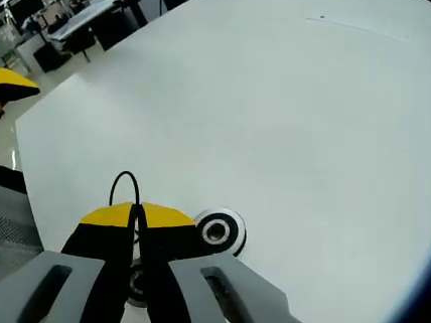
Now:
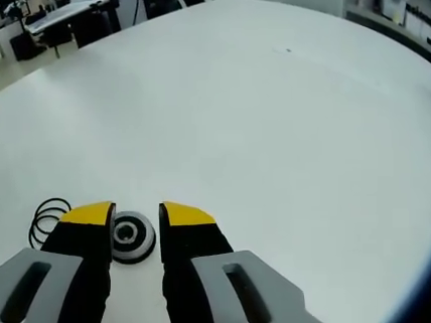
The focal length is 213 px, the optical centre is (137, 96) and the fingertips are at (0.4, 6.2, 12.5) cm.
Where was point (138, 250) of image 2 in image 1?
[232, 249]
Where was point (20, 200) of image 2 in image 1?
[73, 210]
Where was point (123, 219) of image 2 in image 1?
[213, 217]
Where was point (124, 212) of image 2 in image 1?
[212, 209]
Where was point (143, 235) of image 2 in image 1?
[235, 233]
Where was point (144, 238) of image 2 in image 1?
[236, 237]
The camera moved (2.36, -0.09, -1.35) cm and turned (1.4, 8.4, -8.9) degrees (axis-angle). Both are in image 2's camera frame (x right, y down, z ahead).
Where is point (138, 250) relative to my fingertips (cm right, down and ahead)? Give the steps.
Same point in image 1: (232, 249)
Lens distortion: too large to triangulate
Depth ≈ 12.9 cm
Right of the camera ≈ 0.1 cm
Down from the camera ≈ 11.4 cm
From the fingertips = (right, down, depth) − fingertips = (0.1, 11.4, 12.9) − (0.4, 6.2, 12.5) = (-0.3, 5.2, 0.4) cm
If I closed now, would that point be between the fingertips? no
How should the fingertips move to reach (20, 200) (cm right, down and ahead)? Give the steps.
Same point in image 1: (73, 210)
Lens distortion: too large to triangulate
Depth ≈ 19.7 cm
Right of the camera ≈ -13.4 cm
Down from the camera ≈ 11.9 cm
From the fingertips = (right, down, depth) − fingertips = (-13.4, 11.9, 19.7) − (0.4, 6.2, 12.5) = (-13.8, 5.7, 7.2) cm
If I closed now, would that point be between the fingertips? no
